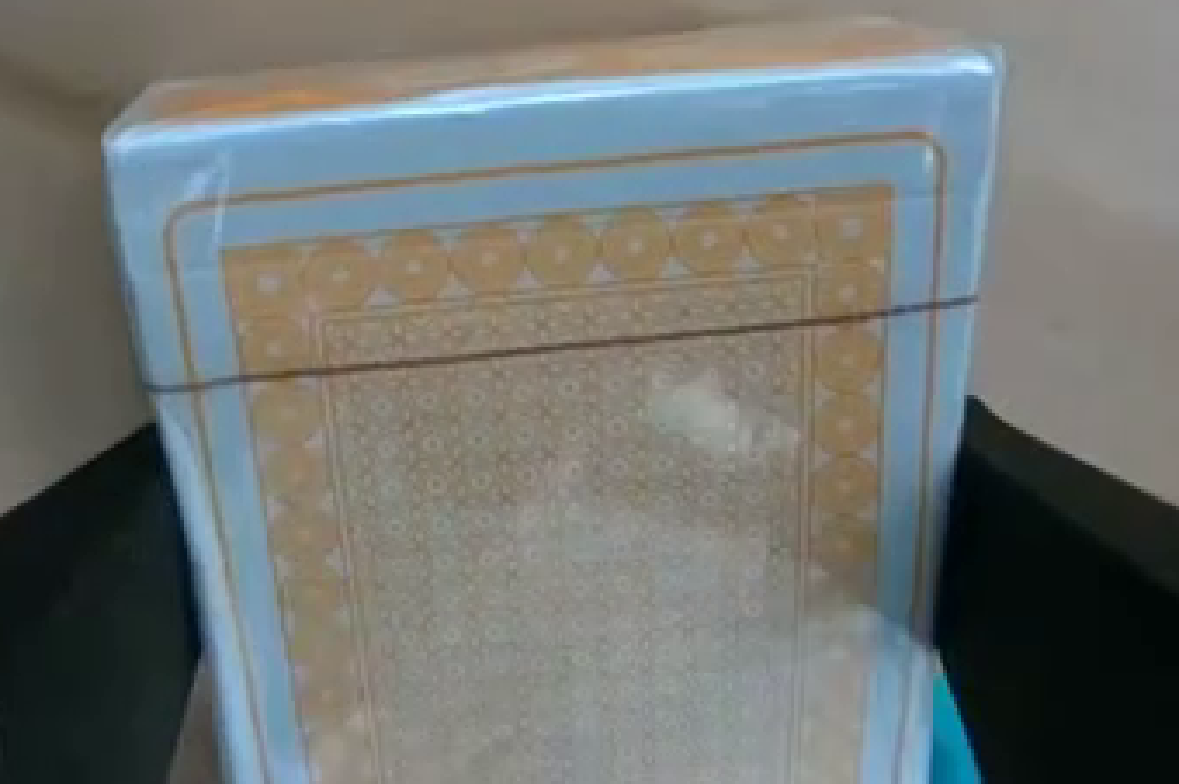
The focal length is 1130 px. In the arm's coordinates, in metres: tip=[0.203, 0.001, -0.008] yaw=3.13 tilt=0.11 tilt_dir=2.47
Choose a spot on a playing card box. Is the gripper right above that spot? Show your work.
Playing card box: at (560, 452)
Spot straight below the gripper: (547, 449)
Error right in the image: about -0.003 m
Error up in the image: about 0.013 m
Image right, in the arm's axes = (cos(yaw), sin(yaw)) = (cos(3.13), sin(3.13)) = (-1.000, 0.012)
Image up, in the arm's axes = (-sin(yaw), cos(yaw)) = (-0.012, -1.000)
Move = error right * image right + error up * image up = -0.003 * (-1.000, 0.012) + 0.013 * (-0.012, -1.000) = (0.003, -0.013) m
New position = tip + move = (0.203, 0.001) + (0.003, -0.013) = (0.206, -0.012) m
Length of the move = sqrt(0.003^2 + (-0.013)^2) = 0.013 m
Lined up (within 0.02 m)? 0.013 < 0.02, so yes
